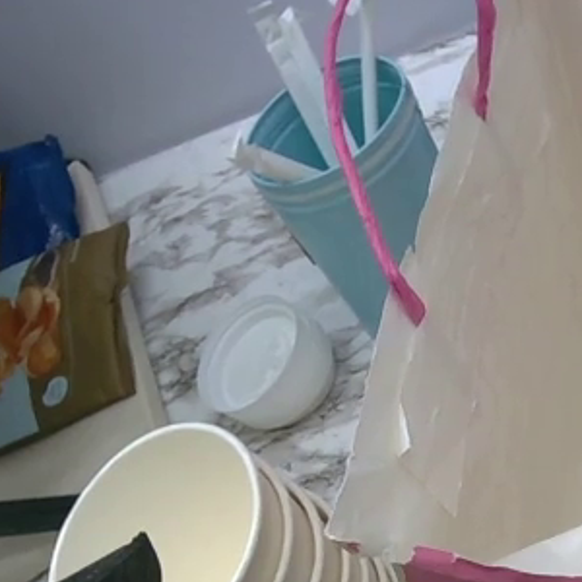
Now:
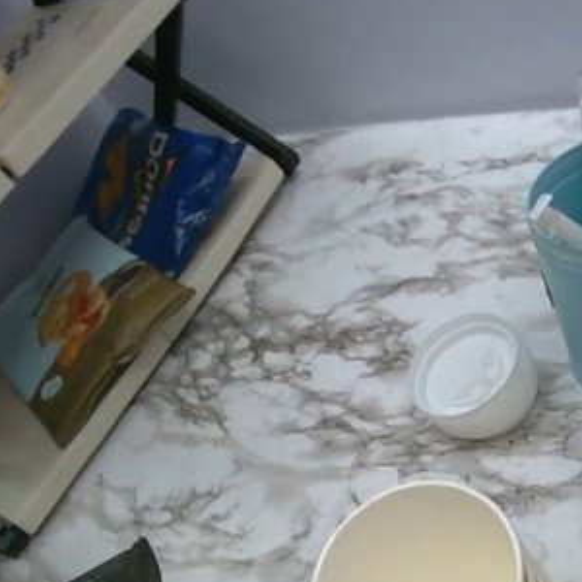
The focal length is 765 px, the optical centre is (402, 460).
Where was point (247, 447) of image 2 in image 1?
hidden
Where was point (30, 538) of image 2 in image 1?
out of view
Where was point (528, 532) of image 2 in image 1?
hidden
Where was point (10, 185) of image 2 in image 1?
out of view
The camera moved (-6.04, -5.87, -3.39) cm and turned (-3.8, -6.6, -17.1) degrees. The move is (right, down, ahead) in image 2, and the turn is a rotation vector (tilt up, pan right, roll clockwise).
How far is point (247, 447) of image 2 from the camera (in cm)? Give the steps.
Match in image 1: hidden, so can't triangulate
Depth ≈ 67.2 cm
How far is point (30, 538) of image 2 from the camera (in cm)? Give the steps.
Match in image 1: out of view, so can't triangulate
Depth ≈ 70.9 cm
